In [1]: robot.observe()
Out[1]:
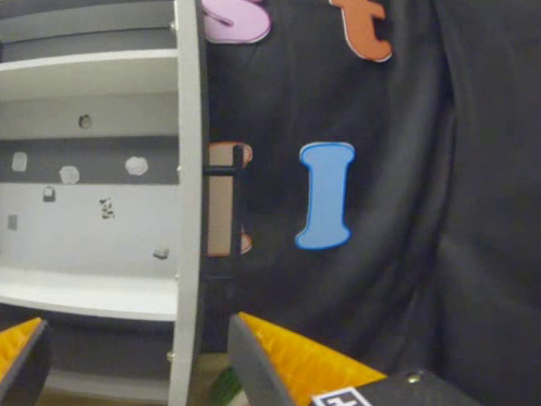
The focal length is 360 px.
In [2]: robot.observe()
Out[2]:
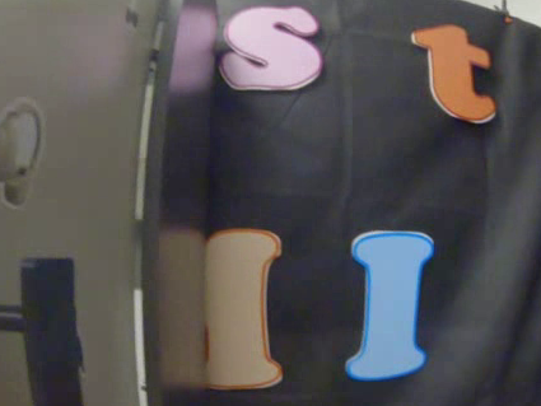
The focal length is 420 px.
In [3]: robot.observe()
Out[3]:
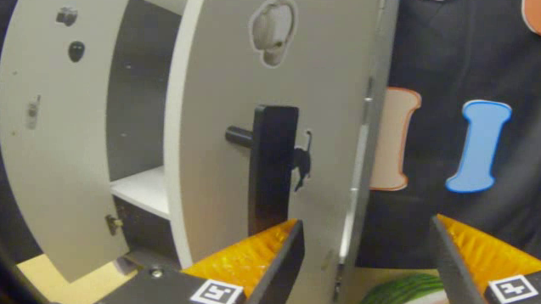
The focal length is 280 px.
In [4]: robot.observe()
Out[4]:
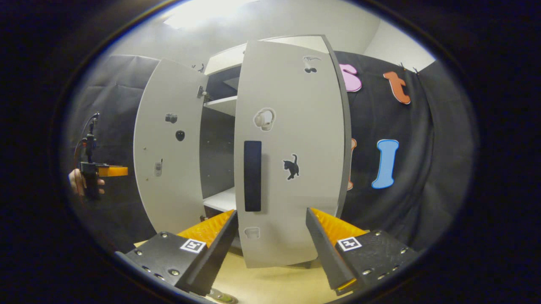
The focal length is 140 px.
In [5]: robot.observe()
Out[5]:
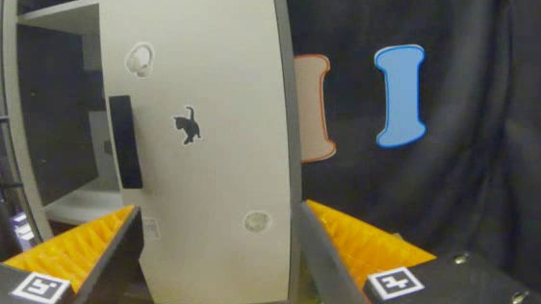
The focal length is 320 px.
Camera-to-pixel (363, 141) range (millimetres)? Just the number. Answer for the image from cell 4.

561

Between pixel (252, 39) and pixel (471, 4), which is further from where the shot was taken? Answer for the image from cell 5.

pixel (471, 4)

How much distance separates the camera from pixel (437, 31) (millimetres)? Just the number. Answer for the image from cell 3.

511

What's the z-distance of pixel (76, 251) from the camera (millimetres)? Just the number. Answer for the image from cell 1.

695

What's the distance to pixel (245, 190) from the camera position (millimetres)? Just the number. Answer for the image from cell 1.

843

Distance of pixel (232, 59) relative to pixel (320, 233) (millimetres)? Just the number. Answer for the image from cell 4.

633

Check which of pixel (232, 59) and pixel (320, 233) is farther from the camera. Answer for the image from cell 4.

pixel (232, 59)

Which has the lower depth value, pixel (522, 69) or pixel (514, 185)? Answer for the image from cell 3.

pixel (522, 69)

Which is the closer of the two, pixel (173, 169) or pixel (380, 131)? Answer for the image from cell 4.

pixel (173, 169)

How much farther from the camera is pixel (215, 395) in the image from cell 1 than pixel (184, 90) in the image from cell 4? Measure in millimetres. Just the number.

323

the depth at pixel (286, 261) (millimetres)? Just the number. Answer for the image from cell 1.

900

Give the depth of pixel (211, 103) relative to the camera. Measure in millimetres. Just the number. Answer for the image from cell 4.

456

